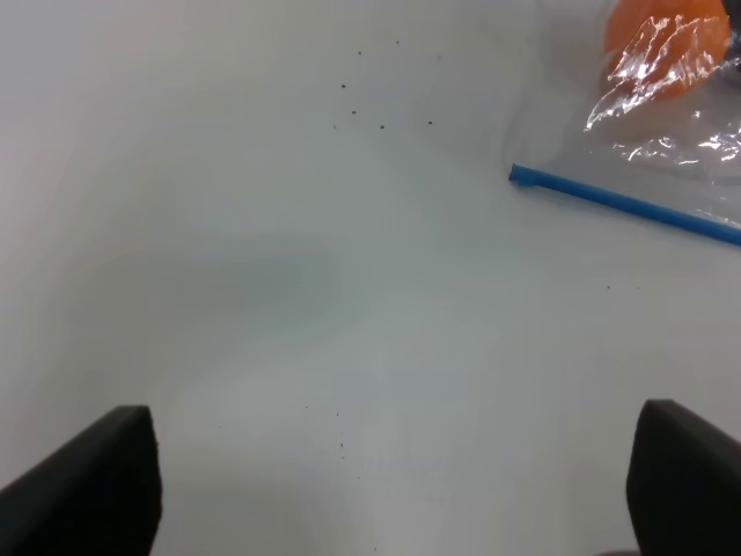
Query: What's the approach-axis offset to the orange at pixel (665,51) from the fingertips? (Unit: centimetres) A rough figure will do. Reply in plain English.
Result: Around 40 cm forward.
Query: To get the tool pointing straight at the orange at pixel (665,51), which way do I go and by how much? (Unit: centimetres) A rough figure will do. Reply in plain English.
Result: The move is 20 cm to the right and 3 cm up.
